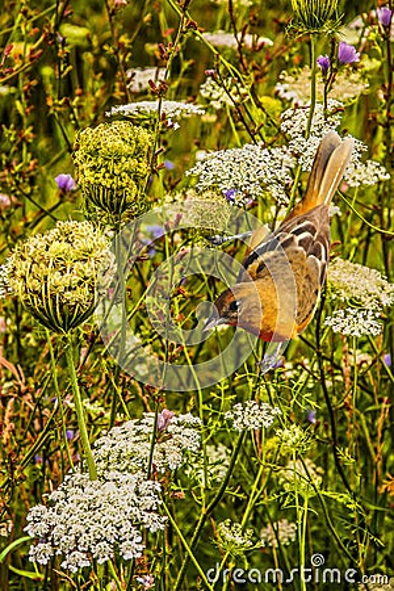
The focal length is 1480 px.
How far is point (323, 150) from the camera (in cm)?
107.6
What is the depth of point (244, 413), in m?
1.05
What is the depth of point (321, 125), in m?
1.14
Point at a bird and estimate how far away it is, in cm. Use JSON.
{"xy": [288, 258], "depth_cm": 102.5}
